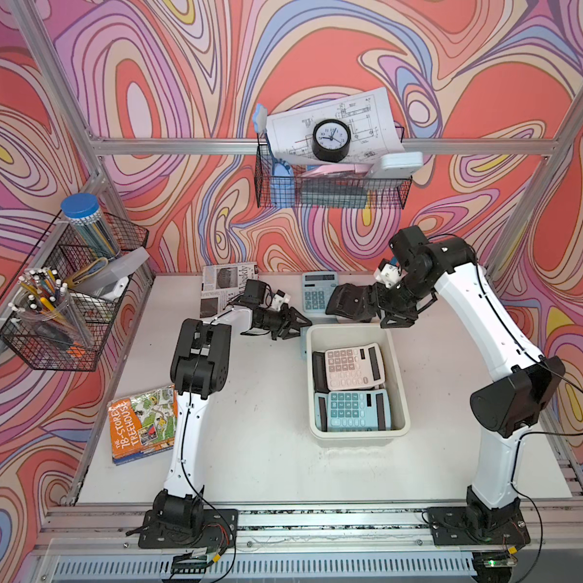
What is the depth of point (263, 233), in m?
1.144
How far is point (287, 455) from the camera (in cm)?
84.7
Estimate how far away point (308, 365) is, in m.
0.844
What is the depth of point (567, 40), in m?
0.760
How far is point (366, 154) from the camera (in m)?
0.827
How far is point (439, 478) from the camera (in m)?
0.826
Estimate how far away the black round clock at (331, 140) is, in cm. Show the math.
Real size ≈ 8.6 cm
Edges: (312, 140), (350, 140)
Size in pixels = 350 − 312 = 38 px
Focal length ≈ 360 px
Distance = focal length × real size / size in pixels = 360 × 8.6 / 38 = 81.5 cm
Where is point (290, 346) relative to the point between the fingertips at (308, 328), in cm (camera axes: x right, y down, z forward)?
-5.4, 5.2, -1.2
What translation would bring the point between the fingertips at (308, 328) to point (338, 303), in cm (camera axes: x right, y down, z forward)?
9.0, -7.2, 2.4
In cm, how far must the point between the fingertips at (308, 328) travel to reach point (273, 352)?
12.6
